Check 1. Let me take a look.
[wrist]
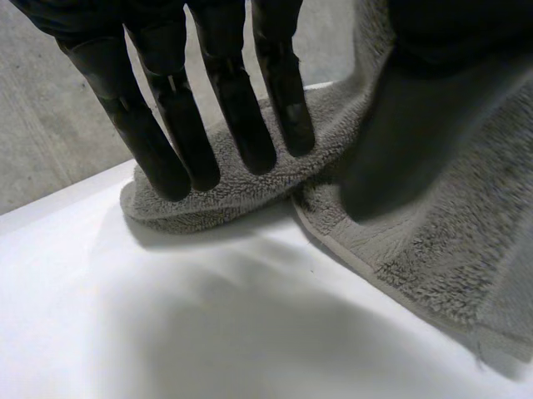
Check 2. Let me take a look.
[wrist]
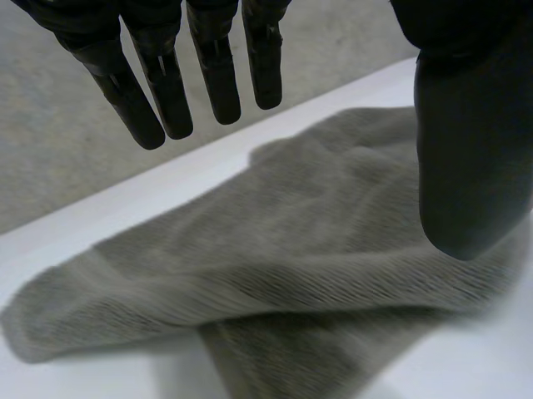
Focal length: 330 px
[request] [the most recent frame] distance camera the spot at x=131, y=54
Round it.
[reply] 60 cm
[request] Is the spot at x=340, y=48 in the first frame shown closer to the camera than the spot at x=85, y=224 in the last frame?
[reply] No
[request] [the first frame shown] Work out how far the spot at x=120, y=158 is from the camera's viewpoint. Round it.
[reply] 64 cm
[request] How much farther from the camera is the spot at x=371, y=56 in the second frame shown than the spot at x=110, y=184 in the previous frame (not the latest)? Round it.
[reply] 34 cm
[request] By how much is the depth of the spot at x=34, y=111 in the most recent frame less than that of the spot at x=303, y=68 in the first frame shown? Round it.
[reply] 37 cm
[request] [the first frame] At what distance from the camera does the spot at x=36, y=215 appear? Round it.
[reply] 47 cm
